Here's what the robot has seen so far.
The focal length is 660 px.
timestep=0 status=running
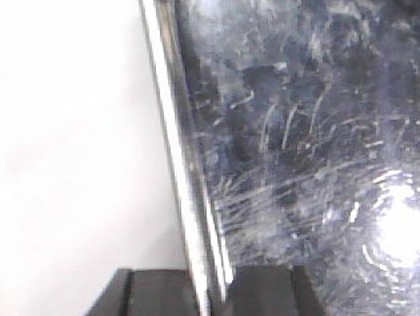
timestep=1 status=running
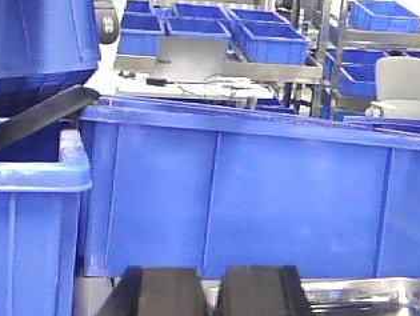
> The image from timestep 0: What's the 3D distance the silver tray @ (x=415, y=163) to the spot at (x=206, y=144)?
48 mm
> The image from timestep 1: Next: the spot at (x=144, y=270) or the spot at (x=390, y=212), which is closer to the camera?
The spot at (x=144, y=270) is the nearer one.
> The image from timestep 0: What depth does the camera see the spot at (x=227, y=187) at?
Its depth is about 145 mm.
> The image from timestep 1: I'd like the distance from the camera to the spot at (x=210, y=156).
Maybe 658 mm.
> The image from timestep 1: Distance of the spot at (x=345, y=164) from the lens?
The spot at (x=345, y=164) sits about 692 mm away.
